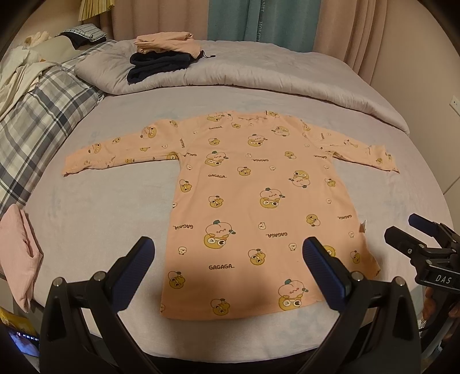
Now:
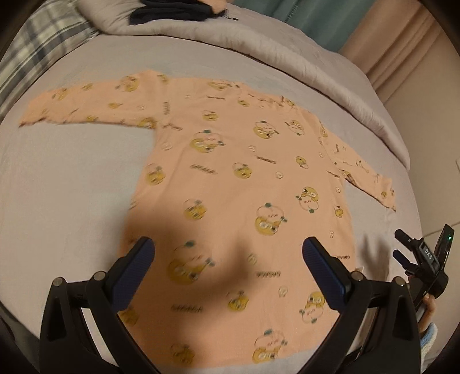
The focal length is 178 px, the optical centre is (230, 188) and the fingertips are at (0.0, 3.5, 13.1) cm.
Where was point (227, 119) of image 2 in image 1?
[227, 140]
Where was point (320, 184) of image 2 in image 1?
[309, 166]
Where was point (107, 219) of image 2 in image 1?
[156, 217]
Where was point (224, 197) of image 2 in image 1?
[234, 190]
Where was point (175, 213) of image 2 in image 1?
[203, 205]
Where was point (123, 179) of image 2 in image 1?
[164, 193]
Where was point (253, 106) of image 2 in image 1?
[244, 126]
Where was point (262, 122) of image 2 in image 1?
[253, 135]
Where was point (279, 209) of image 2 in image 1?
[277, 190]
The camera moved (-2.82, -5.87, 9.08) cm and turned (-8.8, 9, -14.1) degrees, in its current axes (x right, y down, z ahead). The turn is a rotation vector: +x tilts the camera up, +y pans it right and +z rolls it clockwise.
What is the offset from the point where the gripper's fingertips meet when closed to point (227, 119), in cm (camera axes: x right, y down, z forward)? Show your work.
In image 1: (227, 140)
Lens distortion: small
Corrected for the turn = (227, 140) rotated by (8.8, -9, 14.1) degrees = (214, 106)
Disparity in x = 214 - 227 = -13 px
Pixels from centre = 214 - 230 = -16 px
Depth = (focal length * move right - pixels from centre * move ahead) / disparity = (178 * (-2.82) - (-16) * 9.08) / (-13) = (-501.96 - (-145.28)) / (-13) = -356.68 / (-13) = 27.4 cm
Right of the camera ~ -0.5 cm
Down from the camera ~ -11.2 cm
From the fingertips = (right, down, depth) - fingertips = (-0.5, -11.2, 27.4) - (0.0, 3.5, 13.1) = (-0.5, -14.7, 14.3) cm
Between the fingers? no
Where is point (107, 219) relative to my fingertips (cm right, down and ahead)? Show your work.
In image 1: (156, 217)
Lens distortion: too large to triangulate
Depth by eye ~ 15.8 cm
Right of the camera ~ -13.5 cm
Down from the camera ~ 3.4 cm
From the fingertips = (right, down, depth) - fingertips = (-13.5, 3.4, 15.8) - (0.0, 3.5, 13.1) = (-13.5, -0.1, 2.7) cm
Between the fingers? no
